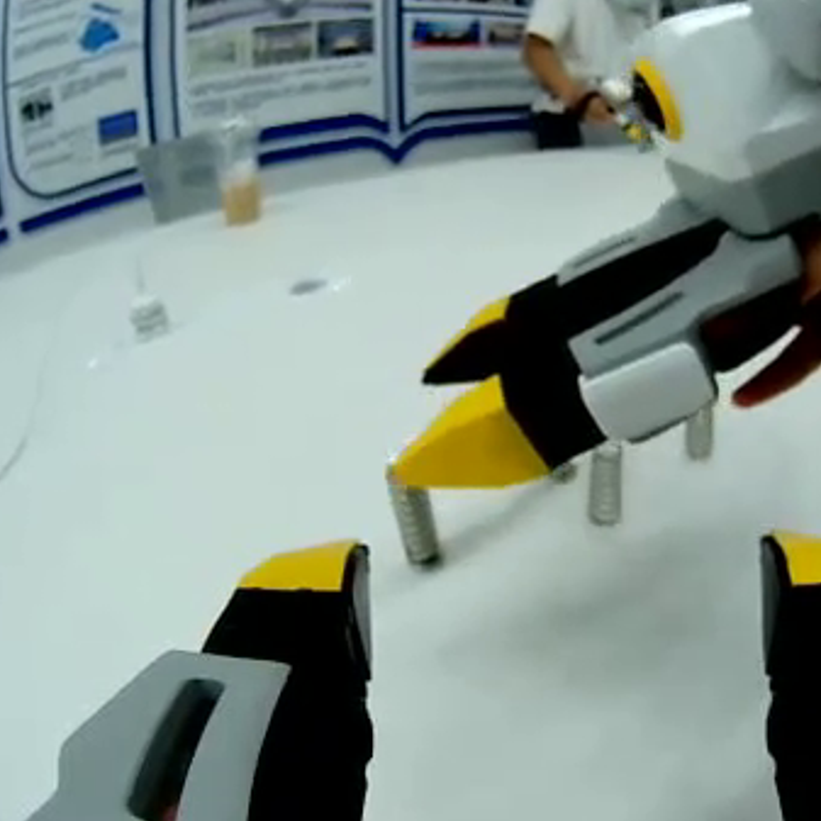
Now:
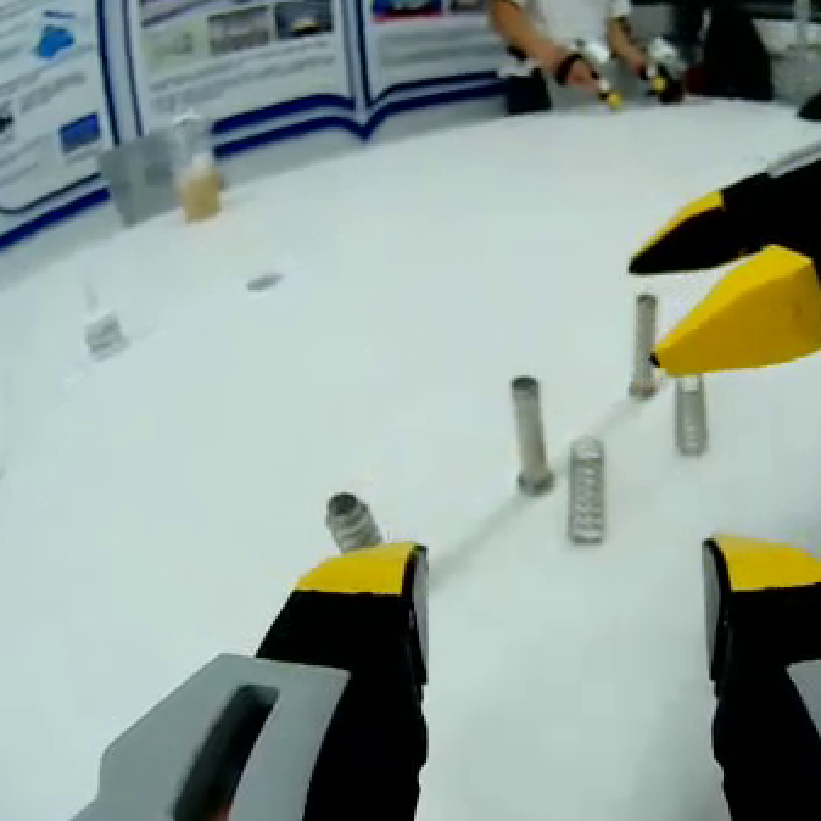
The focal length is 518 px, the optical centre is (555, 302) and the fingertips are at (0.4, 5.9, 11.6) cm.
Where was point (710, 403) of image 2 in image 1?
[717, 415]
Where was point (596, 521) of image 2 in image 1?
[613, 508]
